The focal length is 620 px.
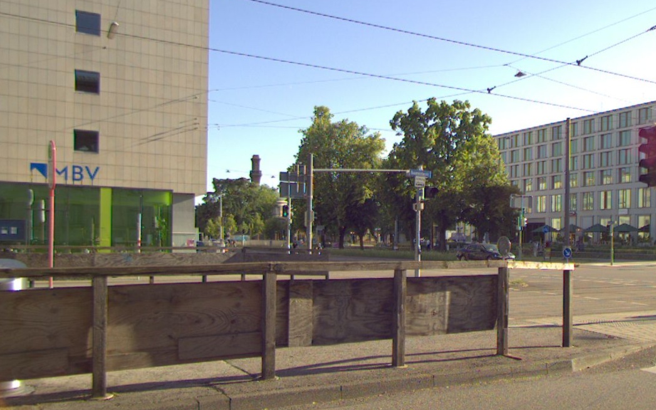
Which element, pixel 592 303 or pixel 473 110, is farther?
pixel 473 110

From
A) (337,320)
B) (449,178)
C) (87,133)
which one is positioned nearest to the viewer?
(337,320)

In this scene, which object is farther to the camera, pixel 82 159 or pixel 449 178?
pixel 449 178

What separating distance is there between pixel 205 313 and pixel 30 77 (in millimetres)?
35488

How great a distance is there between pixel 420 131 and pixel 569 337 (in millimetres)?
65926

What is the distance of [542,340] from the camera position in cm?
775

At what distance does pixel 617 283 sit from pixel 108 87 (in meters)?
30.8

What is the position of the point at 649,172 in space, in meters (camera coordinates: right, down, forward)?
(5.93, -0.58, 10.84)

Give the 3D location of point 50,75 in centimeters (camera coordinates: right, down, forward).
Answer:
(-1547, -696, 3713)

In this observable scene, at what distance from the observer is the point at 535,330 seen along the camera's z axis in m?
8.79

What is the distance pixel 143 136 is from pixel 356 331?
35.1 meters

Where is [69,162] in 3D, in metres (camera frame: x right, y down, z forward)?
(-13.13, -2.07, 33.49)

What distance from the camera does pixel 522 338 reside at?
7.88 metres

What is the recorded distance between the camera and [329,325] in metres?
6.11

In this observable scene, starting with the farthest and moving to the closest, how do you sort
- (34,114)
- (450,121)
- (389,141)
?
(389,141) > (450,121) > (34,114)

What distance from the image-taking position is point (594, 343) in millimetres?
7545

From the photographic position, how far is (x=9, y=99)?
36233 mm

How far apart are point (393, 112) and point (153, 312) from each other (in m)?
62.9

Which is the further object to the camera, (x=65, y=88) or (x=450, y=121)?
(x=450, y=121)

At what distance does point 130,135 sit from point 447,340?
3409 centimetres

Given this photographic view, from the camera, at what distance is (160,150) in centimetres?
3934

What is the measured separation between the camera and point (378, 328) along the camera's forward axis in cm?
637

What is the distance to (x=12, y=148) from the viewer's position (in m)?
36.2
